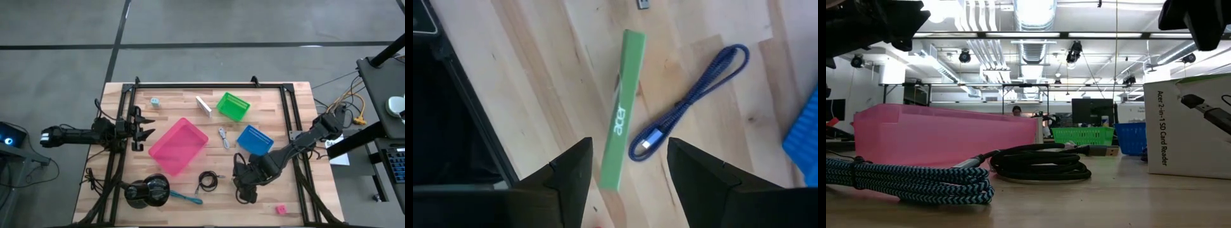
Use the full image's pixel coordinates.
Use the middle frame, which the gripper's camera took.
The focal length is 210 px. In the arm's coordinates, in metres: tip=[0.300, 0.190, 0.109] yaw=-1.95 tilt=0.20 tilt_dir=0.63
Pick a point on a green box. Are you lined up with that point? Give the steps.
Green box: pixel (623, 110)
Spot straight below the gripper: (642, 104)
Error right in the image ≈ -0.009 m
Error up in the image ≈ 0.012 m (measured in the arm's xy plane; from this camera angle, the point appears below the landing spot)
Image right, in the arm's axes = (cos(yaw), sin(yaw)) = (cos(-1.95), sin(-1.95)) = (-0.370, -0.929)
Image up, in the arm's axes = (-sin(yaw), cos(yaw)) = (0.929, -0.370)
Move = error right * image right + error up * image up = -0.009 * (-0.370, -0.929) + 0.012 * (0.929, -0.370) = (0.014, 0.004) m
Goal = tip + move = (0.300, 0.190) + (0.014, 0.004) = (0.314, 0.194) m
Distance to move = sqrt(0.014^2 + 0.004^2) = 0.015 m
Lined up (within 0.02 m)? 0.015 < 0.02, so yes
